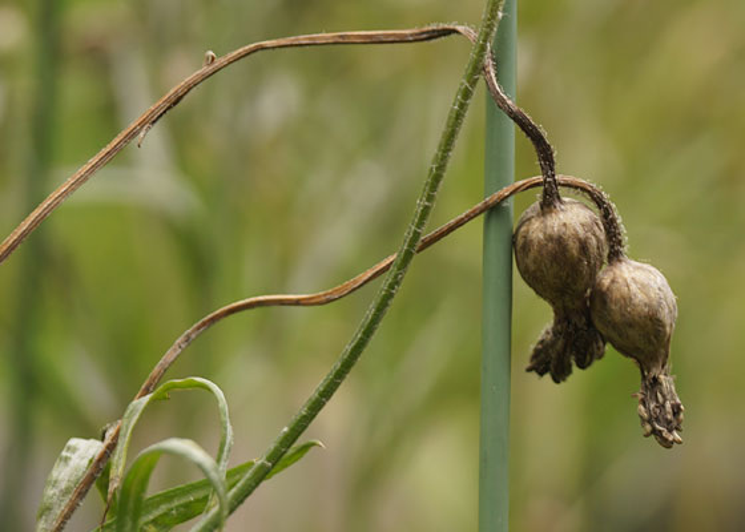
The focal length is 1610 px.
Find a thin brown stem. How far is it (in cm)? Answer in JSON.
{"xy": [314, 299], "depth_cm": 20.1}
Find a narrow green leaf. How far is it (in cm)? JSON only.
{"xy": [161, 395], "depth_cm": 19.2}
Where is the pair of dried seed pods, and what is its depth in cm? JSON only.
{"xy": [599, 303], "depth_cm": 19.4}
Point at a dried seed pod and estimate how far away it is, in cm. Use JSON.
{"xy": [641, 338], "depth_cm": 19.3}
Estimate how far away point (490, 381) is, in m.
0.191
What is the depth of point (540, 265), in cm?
19.0
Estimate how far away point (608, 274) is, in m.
0.195
